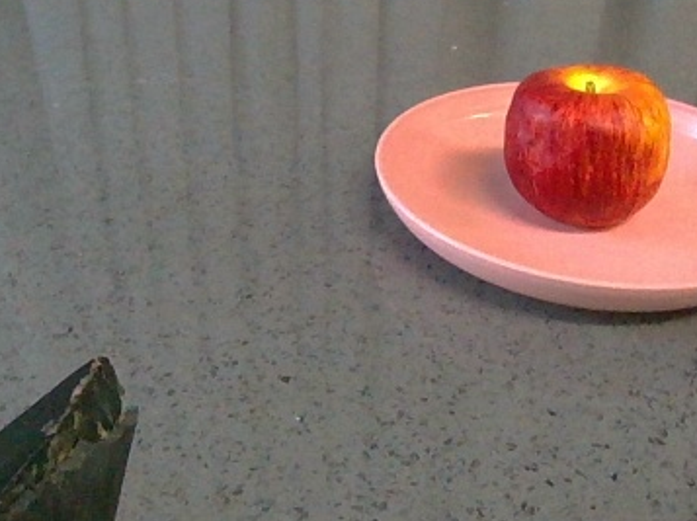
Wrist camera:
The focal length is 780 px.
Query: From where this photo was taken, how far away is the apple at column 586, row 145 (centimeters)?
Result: 31.3cm
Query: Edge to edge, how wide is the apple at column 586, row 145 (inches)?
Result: 2.7in
